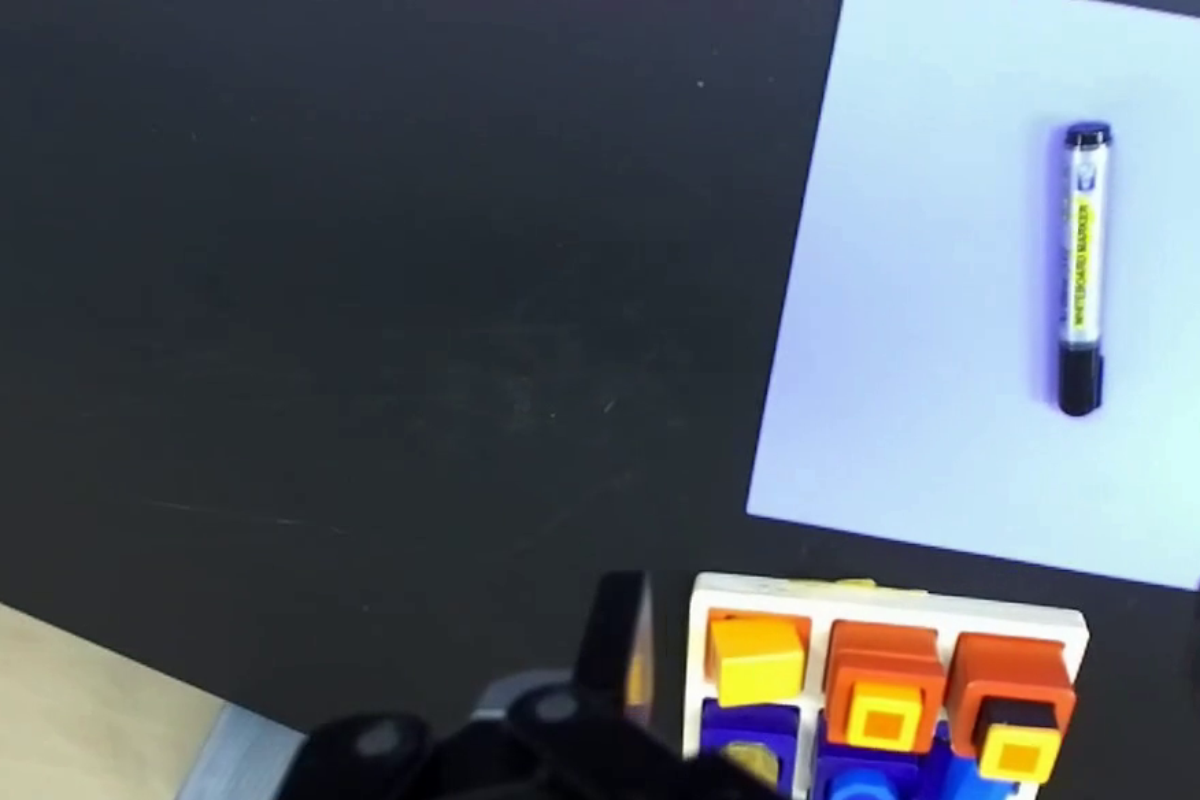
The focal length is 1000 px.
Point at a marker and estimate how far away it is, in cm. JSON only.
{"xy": [1089, 134], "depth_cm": 39.5}
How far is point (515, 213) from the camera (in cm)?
45.0
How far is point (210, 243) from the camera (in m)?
0.472
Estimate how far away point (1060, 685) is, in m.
0.508
